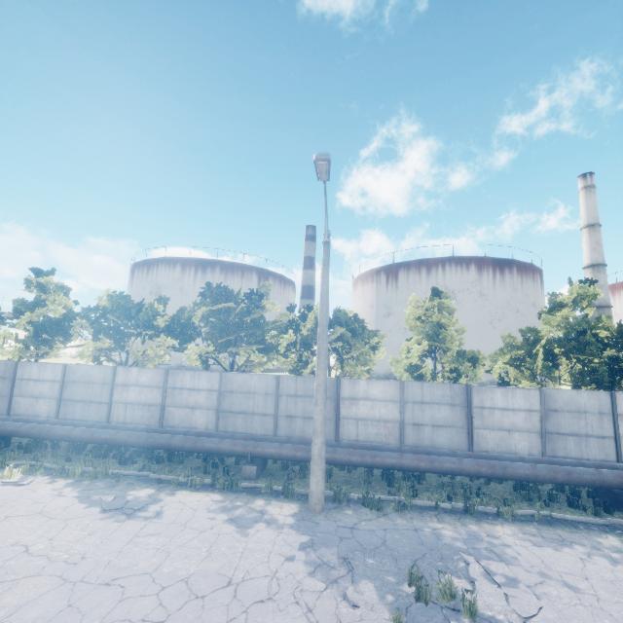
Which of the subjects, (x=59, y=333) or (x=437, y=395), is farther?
(x=59, y=333)

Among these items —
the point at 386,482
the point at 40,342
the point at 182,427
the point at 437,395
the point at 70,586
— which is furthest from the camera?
the point at 40,342

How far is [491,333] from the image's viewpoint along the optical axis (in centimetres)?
7212

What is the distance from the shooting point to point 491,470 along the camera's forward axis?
10.7m

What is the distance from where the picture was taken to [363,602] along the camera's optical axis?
19.4 ft

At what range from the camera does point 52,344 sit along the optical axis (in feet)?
76.9

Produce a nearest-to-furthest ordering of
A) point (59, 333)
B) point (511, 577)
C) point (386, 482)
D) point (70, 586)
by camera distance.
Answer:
1. point (70, 586)
2. point (511, 577)
3. point (386, 482)
4. point (59, 333)

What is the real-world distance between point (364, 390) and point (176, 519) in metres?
8.79

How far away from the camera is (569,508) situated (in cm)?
1040

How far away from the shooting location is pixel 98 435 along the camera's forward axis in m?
12.6

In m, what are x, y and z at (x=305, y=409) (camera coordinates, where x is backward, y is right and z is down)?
(-14.61, -0.30, 4.59)

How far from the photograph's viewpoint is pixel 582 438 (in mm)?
13125

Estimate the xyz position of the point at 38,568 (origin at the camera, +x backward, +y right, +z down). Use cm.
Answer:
(-646, -567, 534)

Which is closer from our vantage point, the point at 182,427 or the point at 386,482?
the point at 386,482

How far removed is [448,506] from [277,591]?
20.9 feet

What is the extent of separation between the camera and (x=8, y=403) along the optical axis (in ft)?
54.6

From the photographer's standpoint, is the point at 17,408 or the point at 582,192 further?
the point at 582,192

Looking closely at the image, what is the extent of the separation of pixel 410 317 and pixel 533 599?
12.7 meters

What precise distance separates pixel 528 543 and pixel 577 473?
12.8ft

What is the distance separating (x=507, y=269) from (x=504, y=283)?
382 centimetres

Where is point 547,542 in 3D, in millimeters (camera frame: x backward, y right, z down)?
(-8289, 6282, 6152)

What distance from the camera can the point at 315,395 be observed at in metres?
9.91

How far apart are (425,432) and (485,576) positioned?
7.26 m
